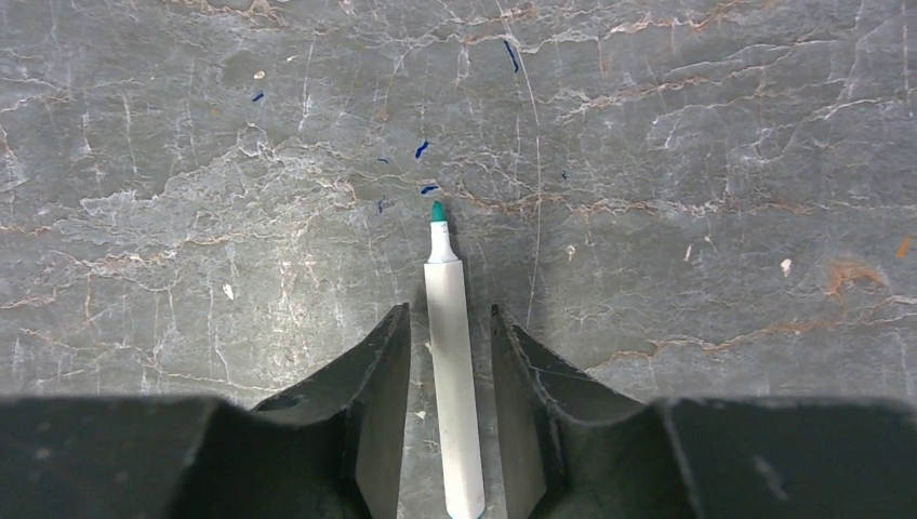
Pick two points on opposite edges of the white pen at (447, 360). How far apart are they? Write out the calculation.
Real span ~ 1.3 cm
Opposite edges: (433, 362), (470, 358)
Apparent span = sqrt((470 - 433)**2 + (362 - 358)**2) = 37 px
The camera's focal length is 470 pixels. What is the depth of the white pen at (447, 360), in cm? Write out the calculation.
Depth = focal length * real span / apparent span = 470 * 1.3 / 37 = 16.5 cm
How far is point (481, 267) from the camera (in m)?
0.159
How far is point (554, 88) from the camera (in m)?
0.154
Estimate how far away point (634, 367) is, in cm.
15.9
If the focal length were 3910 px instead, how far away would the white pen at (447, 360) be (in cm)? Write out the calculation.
Depth = focal length * real span / apparent span = 3910 * 1.3 / 37 = 137.4 cm
